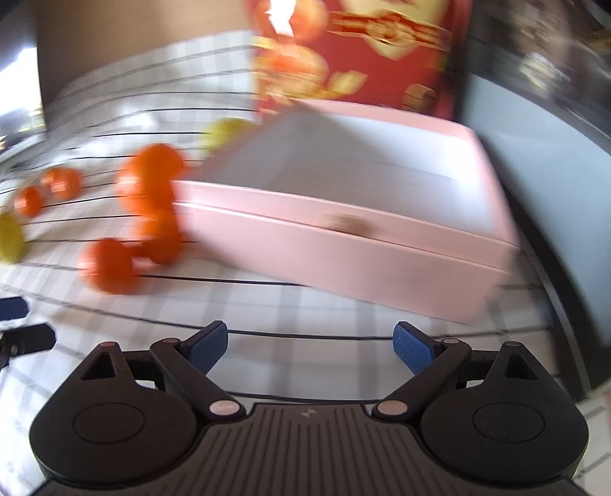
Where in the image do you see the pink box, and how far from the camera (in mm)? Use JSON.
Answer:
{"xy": [344, 244], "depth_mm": 148}

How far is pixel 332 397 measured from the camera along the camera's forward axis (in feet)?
0.44

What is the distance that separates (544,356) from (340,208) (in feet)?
0.56

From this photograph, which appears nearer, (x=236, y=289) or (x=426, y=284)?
(x=426, y=284)

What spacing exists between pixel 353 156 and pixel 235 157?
0.15 metres

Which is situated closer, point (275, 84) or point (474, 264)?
point (474, 264)

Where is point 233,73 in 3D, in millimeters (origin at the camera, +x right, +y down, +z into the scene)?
(-113, -277, 355)

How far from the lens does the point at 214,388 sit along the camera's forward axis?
0.06 meters

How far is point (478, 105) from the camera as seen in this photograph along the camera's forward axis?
0.25 m

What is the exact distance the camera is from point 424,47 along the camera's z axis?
213 millimetres

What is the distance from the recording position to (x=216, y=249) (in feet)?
0.62

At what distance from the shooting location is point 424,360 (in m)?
0.09

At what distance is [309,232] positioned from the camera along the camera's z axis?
0.15 m

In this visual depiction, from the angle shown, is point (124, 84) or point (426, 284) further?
point (124, 84)

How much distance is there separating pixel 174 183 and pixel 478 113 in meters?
0.32

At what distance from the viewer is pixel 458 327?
0.16 meters

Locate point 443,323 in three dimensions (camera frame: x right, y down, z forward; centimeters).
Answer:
(8.5, 4.2, 16.2)

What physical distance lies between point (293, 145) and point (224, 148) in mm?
124
